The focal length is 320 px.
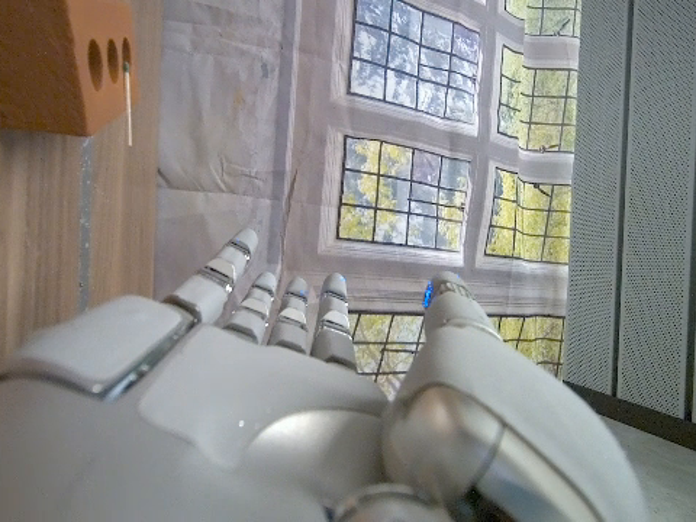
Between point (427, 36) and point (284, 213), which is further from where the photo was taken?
point (427, 36)

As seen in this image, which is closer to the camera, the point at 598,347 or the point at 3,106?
the point at 3,106

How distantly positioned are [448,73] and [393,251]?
32.9 cm

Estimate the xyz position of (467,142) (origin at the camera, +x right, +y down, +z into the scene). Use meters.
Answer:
(0.226, -0.211, 0.670)

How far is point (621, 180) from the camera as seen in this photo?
1.328 metres

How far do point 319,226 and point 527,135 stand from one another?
551 mm

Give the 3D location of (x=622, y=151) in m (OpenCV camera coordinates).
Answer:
(0.989, -0.367, 1.330)

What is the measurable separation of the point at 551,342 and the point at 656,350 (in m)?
0.661

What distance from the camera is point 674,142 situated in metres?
1.212

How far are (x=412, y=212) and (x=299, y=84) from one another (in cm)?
28.2

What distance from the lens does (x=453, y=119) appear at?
2.142ft

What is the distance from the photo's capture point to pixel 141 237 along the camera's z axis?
0.375 meters

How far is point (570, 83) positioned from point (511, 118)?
0.611 ft

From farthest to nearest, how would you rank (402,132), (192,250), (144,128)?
(402,132)
(192,250)
(144,128)

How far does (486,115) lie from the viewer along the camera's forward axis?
2.268 ft

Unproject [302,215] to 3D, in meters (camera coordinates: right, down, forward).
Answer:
(-0.079, -0.070, 0.536)

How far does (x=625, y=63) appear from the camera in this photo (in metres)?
1.337

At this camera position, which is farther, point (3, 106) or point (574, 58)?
point (574, 58)

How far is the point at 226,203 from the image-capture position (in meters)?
0.498

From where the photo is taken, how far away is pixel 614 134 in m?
1.360

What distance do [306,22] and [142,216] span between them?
39.2 cm

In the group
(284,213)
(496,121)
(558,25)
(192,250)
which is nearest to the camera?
(192,250)

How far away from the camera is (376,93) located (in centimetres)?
58.1
